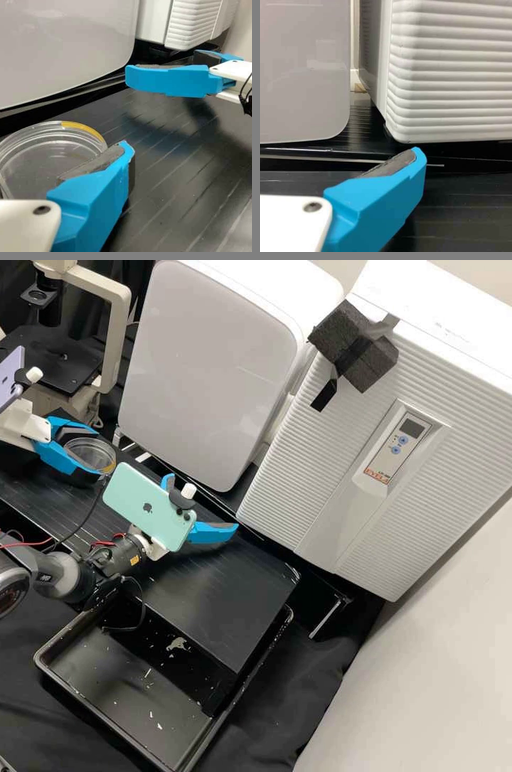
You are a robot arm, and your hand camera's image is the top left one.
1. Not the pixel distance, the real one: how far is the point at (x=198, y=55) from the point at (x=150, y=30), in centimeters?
9.4 cm
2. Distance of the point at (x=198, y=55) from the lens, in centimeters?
39.5 cm
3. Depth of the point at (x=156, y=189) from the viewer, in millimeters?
210 mm
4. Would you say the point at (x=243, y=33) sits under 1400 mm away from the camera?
Yes
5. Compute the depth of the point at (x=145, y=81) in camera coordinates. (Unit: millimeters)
294 mm
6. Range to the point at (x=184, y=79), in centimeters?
27.8 cm
